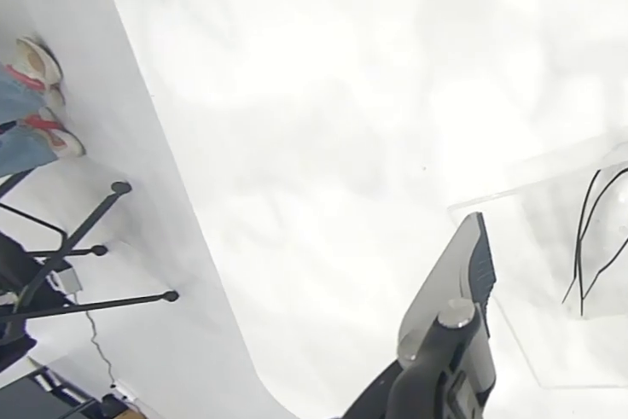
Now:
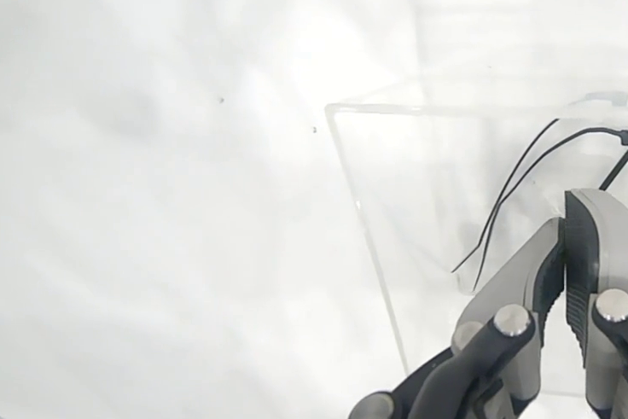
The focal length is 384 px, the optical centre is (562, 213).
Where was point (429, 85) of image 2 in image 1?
[541, 147]
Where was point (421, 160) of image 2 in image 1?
[536, 205]
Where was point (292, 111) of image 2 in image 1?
[442, 175]
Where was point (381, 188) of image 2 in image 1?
[505, 229]
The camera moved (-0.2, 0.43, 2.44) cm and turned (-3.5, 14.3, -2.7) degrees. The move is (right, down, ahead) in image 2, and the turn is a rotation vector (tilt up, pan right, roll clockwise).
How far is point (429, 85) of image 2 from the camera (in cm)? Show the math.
Same point in image 1: (541, 147)
Lens distortion: small
Corrected for the turn = (541, 147) rotated by (3.5, -14.3, 2.7) degrees = (444, 116)
Shift in y = 116 - 85 = 31 px
Pixels from centre = 116 - 213 = -97 px
Depth = (focal length · move down - pixels from centre · move ahead) / shift = (384 · 0.43 - (-97) · 2.44) / 31 = (165.12 - (-236.68)) / 31 = 401.8 / 31 = 13.0 cm
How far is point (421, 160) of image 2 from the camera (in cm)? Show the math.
Same point in image 1: (536, 205)
Lens distortion: small
Corrected for the turn = (536, 205) rotated by (3.5, -14.3, 2.7) degrees = (437, 177)
Shift in y = 177 - 160 = 17 px
Pixels from centre = 177 - 213 = -36 px
Depth = (focal length · move down - pixels from centre · move ahead) / shift = (384 · 0.43 - (-36) · 2.44) / 17 = (165.12 - (-87.84)) / 17 = 252.96 / 17 = 14.9 cm
